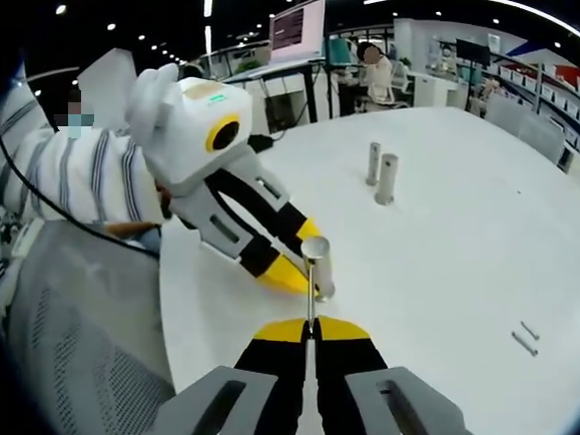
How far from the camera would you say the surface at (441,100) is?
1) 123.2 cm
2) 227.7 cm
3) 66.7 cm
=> 2
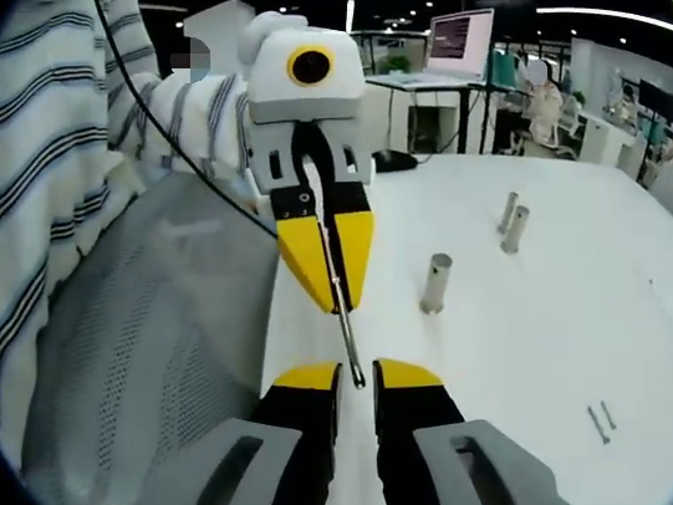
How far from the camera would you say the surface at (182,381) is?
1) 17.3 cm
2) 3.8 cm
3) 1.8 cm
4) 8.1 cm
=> 1
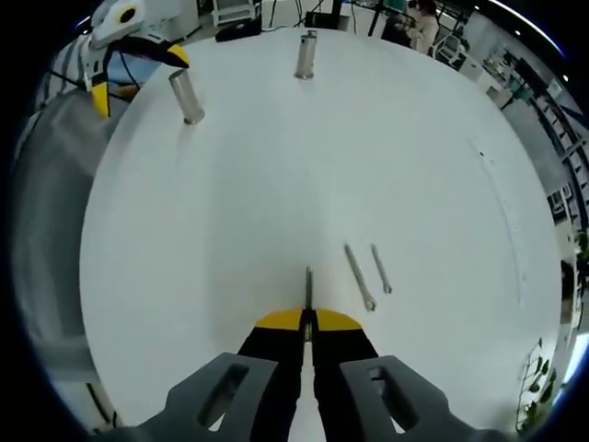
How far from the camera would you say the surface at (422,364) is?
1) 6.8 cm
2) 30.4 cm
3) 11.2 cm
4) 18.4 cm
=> 3
